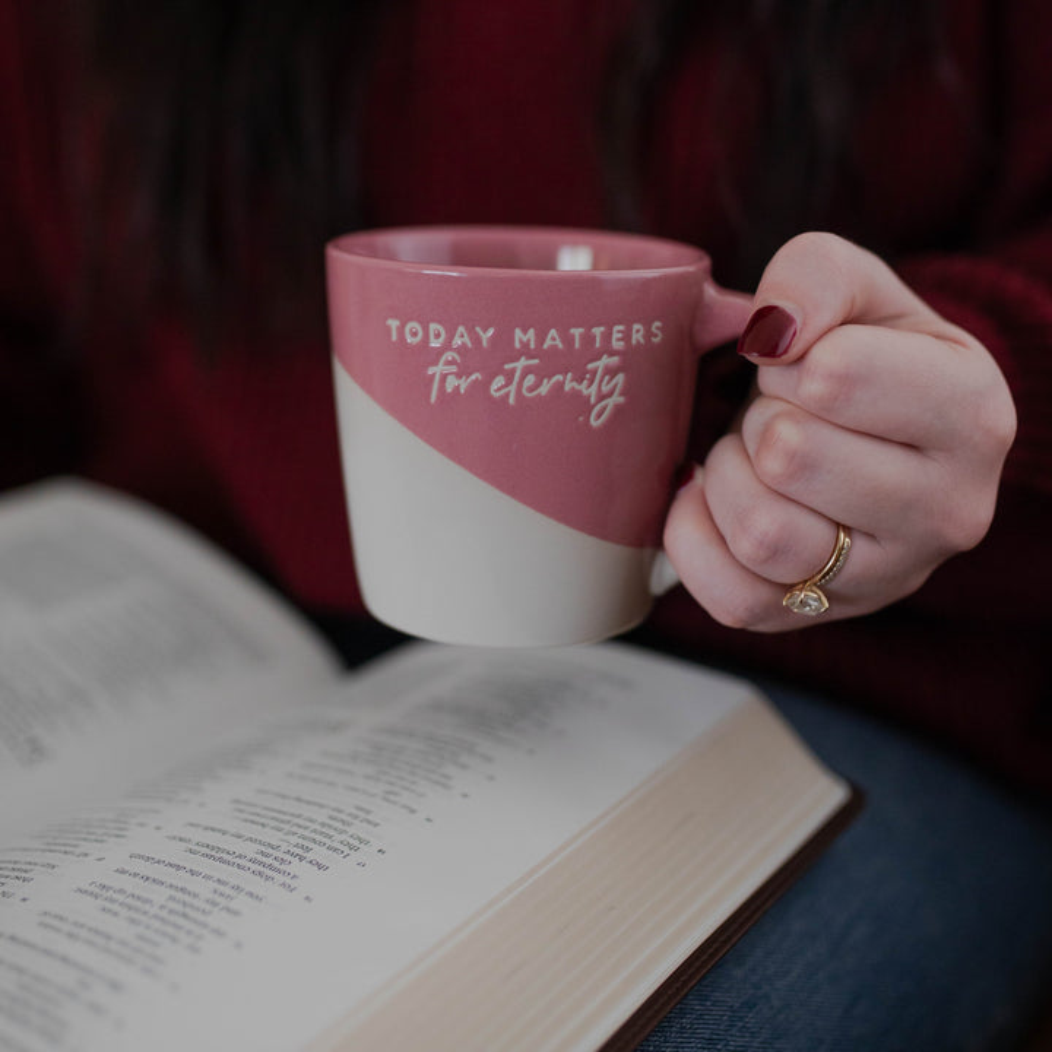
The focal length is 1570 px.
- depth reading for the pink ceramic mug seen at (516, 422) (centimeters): 34.3
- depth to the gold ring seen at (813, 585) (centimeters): 34.6
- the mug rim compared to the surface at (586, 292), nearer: surface at (586, 292)
